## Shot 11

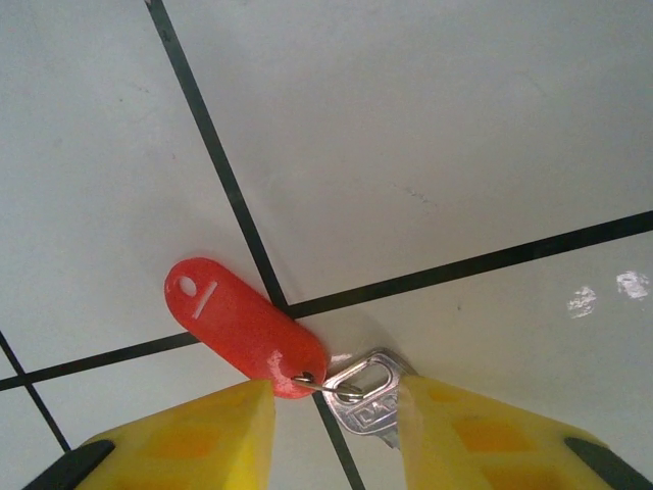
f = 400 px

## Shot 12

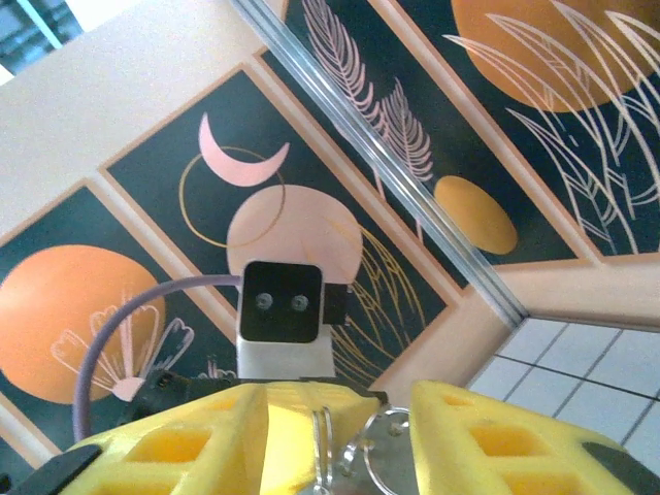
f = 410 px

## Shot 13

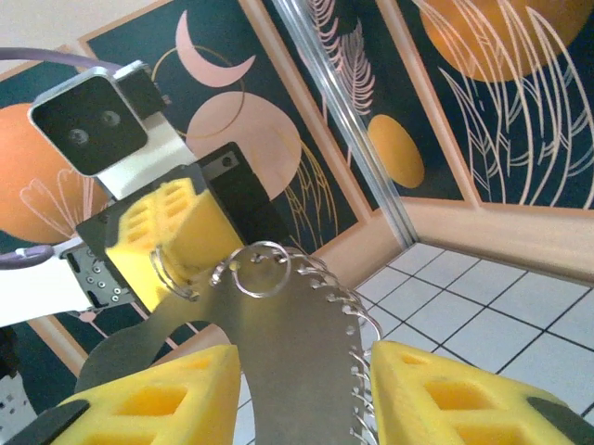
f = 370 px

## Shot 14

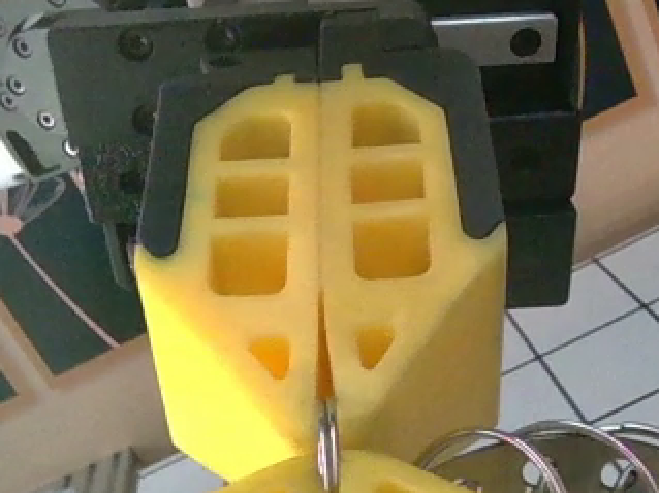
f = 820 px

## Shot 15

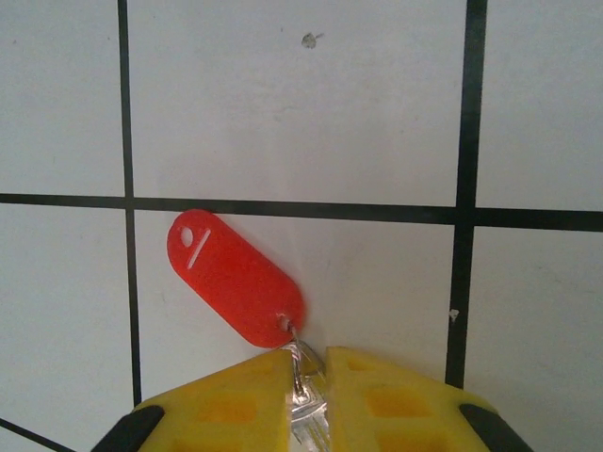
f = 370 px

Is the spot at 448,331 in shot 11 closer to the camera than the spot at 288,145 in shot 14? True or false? true
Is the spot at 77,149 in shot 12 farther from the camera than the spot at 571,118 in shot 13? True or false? true
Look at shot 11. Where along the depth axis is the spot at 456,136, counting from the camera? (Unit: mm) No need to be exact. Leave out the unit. 80
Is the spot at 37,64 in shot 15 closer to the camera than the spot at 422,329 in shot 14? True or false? false
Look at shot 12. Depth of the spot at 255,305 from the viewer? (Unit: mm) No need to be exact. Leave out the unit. 205
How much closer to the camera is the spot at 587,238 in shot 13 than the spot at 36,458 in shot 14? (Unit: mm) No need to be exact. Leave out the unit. 370
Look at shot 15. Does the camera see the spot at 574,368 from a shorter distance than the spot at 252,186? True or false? true
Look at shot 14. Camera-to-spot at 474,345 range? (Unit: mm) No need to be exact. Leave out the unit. 110
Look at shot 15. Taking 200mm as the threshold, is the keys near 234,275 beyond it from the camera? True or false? false
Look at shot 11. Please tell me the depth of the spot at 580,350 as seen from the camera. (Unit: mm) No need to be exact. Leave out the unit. 87
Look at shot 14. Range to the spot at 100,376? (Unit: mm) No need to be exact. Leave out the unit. 850
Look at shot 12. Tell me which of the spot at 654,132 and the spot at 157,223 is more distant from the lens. spot at 157,223
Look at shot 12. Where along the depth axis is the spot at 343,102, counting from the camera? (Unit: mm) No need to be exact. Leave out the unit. 774
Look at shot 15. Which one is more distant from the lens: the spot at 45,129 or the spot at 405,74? spot at 45,129
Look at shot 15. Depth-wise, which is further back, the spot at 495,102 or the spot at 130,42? spot at 130,42
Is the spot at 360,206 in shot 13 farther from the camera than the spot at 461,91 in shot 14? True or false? true
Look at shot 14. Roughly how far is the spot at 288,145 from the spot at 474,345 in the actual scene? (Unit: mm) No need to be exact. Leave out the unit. 43
